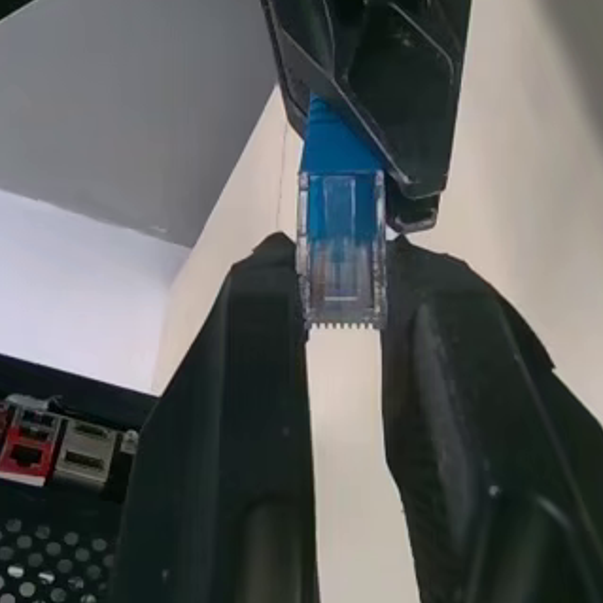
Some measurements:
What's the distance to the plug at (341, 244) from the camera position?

About 9.1 cm.

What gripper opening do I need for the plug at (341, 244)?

About 1.0 cm.

